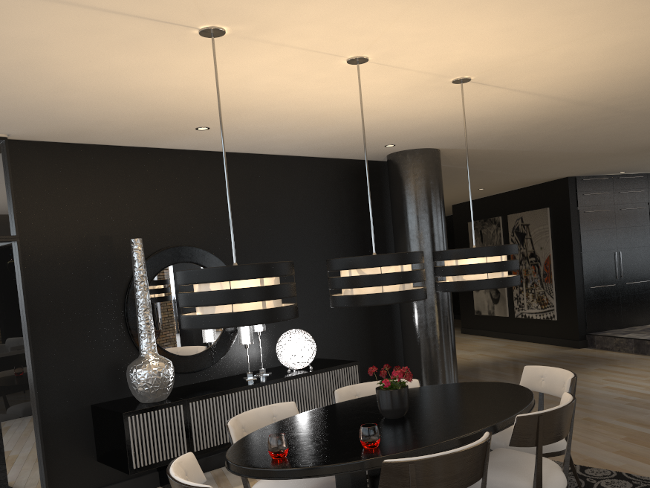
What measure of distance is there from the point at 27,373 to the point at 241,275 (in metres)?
2.70

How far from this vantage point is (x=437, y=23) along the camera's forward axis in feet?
10.5

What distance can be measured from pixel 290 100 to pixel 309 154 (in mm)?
2035

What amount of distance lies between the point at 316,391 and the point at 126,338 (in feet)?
5.35

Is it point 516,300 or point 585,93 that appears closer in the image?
point 585,93

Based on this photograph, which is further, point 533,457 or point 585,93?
point 585,93

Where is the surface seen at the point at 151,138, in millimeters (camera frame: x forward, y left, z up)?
(5153, 1322, 796)

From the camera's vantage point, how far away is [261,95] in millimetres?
4203

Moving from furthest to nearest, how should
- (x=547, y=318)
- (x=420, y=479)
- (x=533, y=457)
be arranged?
(x=547, y=318) → (x=533, y=457) → (x=420, y=479)

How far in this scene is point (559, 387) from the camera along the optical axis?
432 centimetres

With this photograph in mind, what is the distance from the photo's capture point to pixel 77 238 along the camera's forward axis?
16.4ft

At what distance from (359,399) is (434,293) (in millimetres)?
2603

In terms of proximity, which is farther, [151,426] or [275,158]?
[275,158]

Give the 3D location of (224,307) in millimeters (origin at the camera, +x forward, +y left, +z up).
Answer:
(2833, 433, -275)

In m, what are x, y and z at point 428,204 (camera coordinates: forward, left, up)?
(6.61, -1.04, 0.39)

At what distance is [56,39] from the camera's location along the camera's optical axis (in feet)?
9.88

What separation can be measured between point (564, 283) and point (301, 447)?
8.44 metres

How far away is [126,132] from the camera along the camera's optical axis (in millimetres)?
4888

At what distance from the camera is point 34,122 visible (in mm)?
4381

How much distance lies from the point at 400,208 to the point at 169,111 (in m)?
2.93

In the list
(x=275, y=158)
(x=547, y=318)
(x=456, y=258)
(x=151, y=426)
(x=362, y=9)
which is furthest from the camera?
(x=547, y=318)

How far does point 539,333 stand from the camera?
11252 mm

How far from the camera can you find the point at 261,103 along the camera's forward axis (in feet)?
14.4
